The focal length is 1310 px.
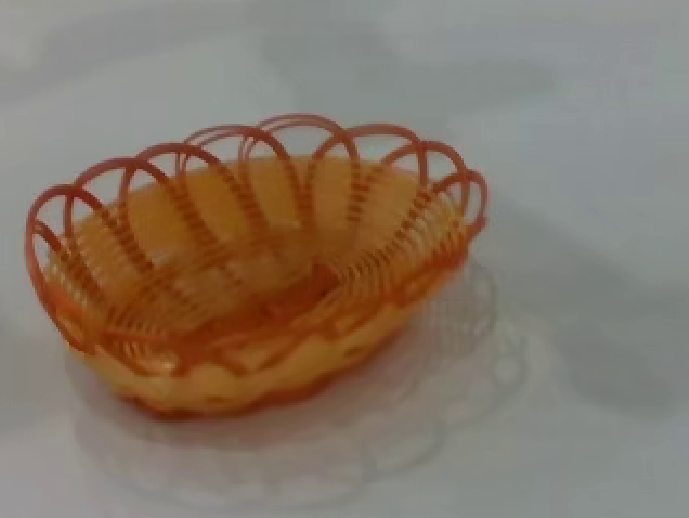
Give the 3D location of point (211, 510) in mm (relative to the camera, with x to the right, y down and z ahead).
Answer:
(-38, 73, 375)

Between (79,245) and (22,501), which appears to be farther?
(79,245)

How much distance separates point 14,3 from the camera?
773 millimetres

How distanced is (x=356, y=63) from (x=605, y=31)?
16.0cm

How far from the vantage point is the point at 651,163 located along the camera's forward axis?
61.1cm

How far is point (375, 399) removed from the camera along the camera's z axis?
430 millimetres

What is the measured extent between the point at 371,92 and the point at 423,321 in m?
0.226

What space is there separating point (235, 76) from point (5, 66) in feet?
0.396

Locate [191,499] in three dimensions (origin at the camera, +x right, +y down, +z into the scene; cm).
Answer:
(-4.4, 7.0, 37.8)

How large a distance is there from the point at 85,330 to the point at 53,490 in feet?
0.158

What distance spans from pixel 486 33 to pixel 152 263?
13.66 inches

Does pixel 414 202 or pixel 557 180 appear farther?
pixel 557 180

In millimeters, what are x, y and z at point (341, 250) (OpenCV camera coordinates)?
(-1, -3, 489)

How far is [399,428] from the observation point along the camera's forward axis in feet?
1.369

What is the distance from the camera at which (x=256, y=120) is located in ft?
2.074

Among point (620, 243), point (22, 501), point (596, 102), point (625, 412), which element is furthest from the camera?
point (596, 102)

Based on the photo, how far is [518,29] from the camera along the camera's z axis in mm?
773

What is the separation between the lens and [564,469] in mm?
404

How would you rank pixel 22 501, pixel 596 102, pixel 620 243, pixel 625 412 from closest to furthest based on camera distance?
pixel 22 501 < pixel 625 412 < pixel 620 243 < pixel 596 102

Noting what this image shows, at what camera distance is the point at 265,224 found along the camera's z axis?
1.627ft

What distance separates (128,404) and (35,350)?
0.153ft

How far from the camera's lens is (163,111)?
637 mm

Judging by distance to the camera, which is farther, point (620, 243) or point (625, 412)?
point (620, 243)
